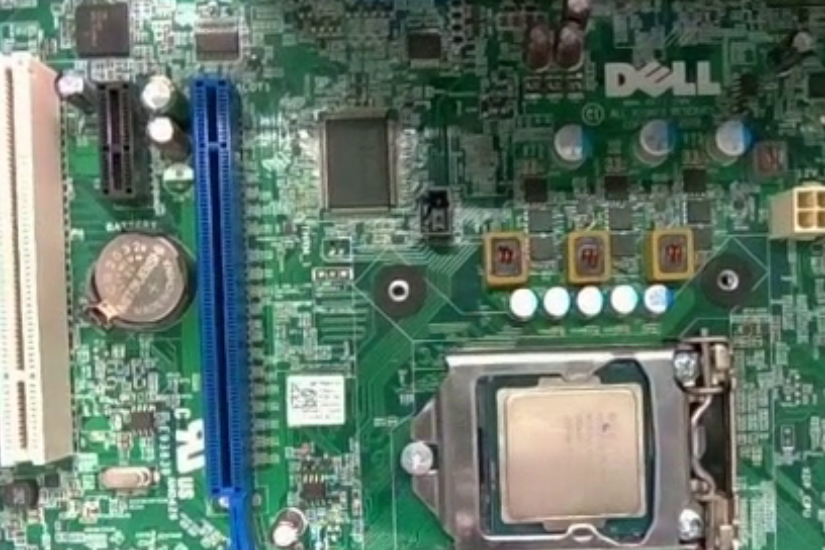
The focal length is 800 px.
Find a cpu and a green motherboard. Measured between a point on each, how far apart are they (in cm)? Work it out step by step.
Cpu: at (573, 455), depth: about 17.8 cm
Green motherboard: at (775, 522), depth: about 18.5 cm
Offset across the image: about 5.1 cm
Depth offset = 18.5 - 17.8 = 0.7 cm
Straight-line distance = sqrt(offset across the image^2 + depth offset^2) = sqrt(5.1^2 + 0.7^2) = 5.1 cm
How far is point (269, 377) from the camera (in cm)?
18.2
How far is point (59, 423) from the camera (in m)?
0.173
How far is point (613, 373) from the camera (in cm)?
17.9
